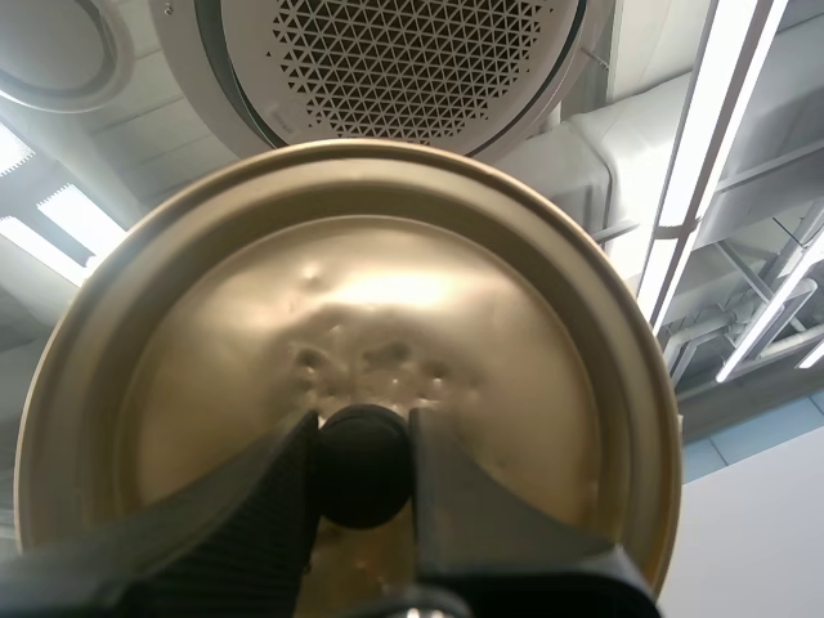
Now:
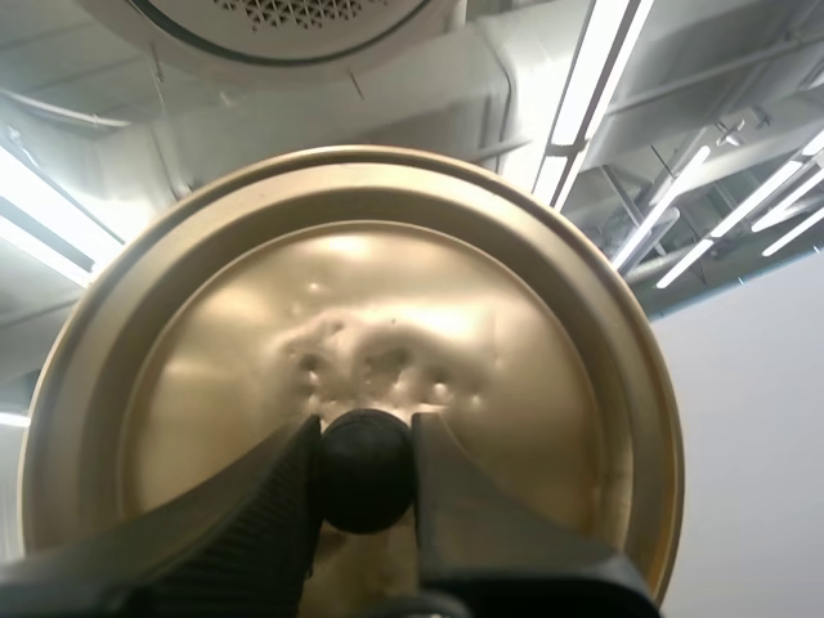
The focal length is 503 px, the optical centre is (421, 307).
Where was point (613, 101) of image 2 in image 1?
[723, 178]
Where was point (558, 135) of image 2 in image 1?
[665, 217]
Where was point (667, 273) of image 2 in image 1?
[811, 351]
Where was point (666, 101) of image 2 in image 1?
[784, 171]
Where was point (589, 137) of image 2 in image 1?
[700, 215]
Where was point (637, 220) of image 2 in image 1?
[766, 295]
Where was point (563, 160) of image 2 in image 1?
[673, 241]
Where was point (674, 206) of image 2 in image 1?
[808, 278]
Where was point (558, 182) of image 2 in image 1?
[669, 263]
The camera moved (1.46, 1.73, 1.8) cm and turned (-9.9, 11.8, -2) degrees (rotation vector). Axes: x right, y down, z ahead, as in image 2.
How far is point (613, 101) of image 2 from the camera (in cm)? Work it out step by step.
Match in image 1: (723, 178)
Lens distortion: small
With the camera's turn undone = (723, 178) rotated by (9.9, -11.8, 2) degrees = (614, 106)
Parallax in y = 106 − 101 = 5 px, too small to triangulate
Estimated depth ≈ 195.1 cm
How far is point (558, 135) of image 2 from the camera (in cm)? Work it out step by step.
Match in image 1: (665, 217)
Lens distortion: small
With the camera's turn undone = (665, 217) rotated by (9.9, -11.8, 2) degrees = (559, 141)
Parallax in y = 141 − 135 = 6 px, too small to triangulate
Estimated depth ≈ 187.4 cm
